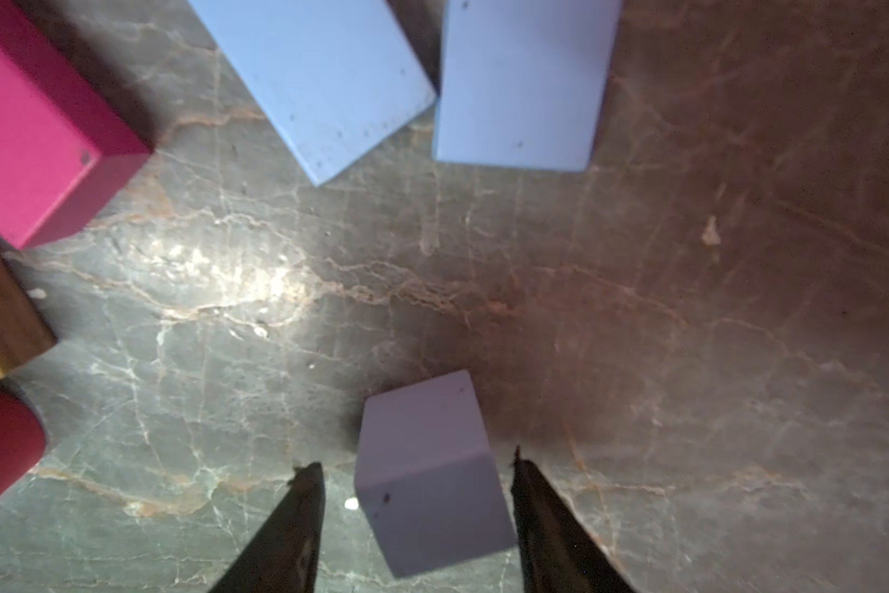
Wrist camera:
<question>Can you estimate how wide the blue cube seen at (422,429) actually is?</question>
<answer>30 mm or so.</answer>
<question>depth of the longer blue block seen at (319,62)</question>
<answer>Roughly 64 mm from the viewpoint.</answer>
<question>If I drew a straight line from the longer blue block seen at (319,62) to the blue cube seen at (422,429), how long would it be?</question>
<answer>I'd say 73 mm.</answer>
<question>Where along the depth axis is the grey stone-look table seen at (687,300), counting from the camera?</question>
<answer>Its depth is about 98 mm.</answer>
